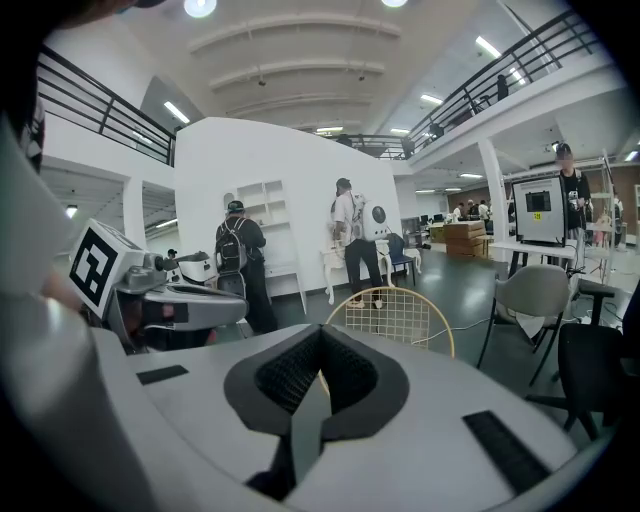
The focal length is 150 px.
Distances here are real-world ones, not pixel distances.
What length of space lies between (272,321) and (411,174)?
16.465ft

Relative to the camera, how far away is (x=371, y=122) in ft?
17.246

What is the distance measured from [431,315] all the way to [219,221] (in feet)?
10.336

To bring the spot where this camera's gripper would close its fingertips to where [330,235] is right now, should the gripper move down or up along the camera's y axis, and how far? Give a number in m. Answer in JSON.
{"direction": "up", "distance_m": 0.326}

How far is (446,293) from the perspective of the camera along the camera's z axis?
1.634 metres

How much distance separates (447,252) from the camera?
3.230 m

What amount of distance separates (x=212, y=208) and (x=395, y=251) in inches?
120.45

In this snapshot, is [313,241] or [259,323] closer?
[259,323]

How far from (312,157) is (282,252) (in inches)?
63.09

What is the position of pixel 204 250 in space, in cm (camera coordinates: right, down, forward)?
(-197.7, -3.7, 218.0)

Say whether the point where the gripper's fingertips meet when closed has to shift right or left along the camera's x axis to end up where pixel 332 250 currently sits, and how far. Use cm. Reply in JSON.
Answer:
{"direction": "right", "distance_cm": 15.1}

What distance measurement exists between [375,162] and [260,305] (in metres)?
2.830

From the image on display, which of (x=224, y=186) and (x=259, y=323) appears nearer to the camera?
(x=259, y=323)

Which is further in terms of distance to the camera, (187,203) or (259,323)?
(187,203)

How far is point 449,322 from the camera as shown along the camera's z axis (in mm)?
1144

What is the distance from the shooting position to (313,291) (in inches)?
96.54

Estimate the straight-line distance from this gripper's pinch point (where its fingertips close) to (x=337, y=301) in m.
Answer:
2.135

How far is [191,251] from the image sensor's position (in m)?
2.160

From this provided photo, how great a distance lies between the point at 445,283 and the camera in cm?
188.5

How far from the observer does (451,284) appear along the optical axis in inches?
71.12

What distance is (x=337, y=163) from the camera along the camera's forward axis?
89.20 inches

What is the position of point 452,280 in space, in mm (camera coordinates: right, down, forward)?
(2012, 429, 1895)

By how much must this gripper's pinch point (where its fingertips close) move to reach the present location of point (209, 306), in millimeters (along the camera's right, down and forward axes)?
(-108, 2, 23)

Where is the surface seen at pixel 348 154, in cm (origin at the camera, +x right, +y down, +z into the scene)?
(44.6, -165.4, 227.2)

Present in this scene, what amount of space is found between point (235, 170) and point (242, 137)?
0.623m
